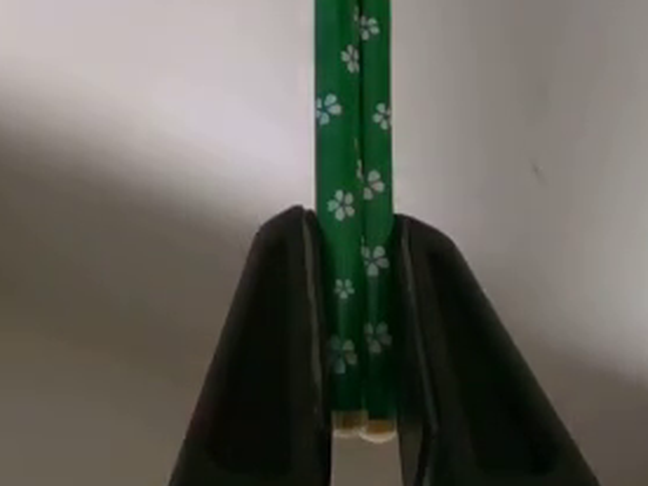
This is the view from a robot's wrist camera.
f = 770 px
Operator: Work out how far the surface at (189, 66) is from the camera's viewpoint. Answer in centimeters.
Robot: approximately 26 centimeters
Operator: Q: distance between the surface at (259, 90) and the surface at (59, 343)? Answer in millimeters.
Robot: approximately 118 millimeters
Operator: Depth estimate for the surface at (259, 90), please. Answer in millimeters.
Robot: approximately 259 millimeters
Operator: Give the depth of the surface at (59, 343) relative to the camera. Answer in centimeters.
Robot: approximately 28 centimeters
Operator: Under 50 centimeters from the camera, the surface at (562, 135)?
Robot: yes
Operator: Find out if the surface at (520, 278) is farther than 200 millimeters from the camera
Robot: yes
